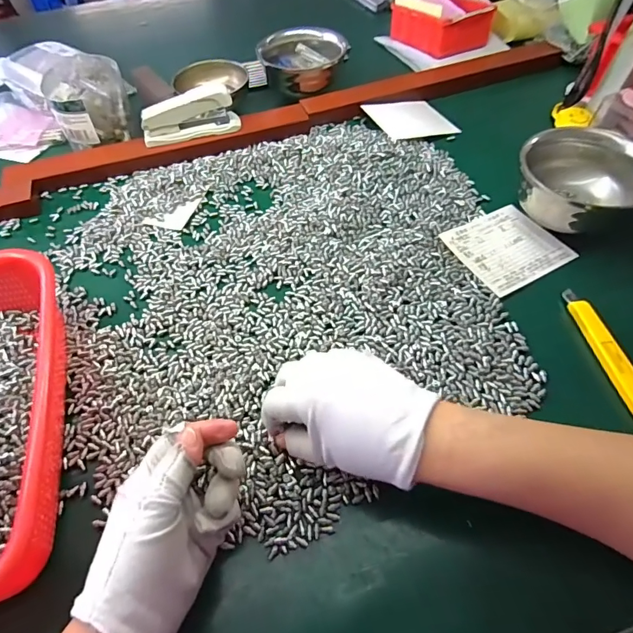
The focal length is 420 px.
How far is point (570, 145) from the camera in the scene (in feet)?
1.50

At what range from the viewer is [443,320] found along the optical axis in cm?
40.1

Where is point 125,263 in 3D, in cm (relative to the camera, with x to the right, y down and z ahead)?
(-21.1, -5.8, 43.8)

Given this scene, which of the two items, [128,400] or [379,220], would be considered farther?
[379,220]

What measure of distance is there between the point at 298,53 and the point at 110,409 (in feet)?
1.81

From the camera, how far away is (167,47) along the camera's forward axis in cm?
129.6

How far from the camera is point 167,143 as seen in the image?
52.6 centimetres

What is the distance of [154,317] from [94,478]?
0.500 feet

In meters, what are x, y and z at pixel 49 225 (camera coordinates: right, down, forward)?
(-0.325, -0.111, 0.475)

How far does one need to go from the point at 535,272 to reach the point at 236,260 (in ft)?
0.99

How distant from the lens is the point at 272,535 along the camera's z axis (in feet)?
0.96

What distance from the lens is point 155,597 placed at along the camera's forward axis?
0.21 m

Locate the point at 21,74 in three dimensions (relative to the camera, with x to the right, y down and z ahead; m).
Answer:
(-0.425, -0.348, 0.555)

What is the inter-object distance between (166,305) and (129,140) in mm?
282

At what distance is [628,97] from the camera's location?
0.53 metres

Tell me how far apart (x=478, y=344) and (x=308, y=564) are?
0.746 ft

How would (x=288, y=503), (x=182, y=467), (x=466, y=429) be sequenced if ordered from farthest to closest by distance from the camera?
1. (x=288, y=503)
2. (x=466, y=429)
3. (x=182, y=467)

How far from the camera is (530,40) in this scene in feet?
2.24

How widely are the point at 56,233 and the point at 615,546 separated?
576mm

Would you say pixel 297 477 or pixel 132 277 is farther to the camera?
pixel 132 277

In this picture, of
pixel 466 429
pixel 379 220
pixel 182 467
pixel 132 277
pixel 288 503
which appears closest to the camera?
pixel 182 467

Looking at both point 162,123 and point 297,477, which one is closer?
point 297,477

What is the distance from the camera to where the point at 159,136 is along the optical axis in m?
0.52
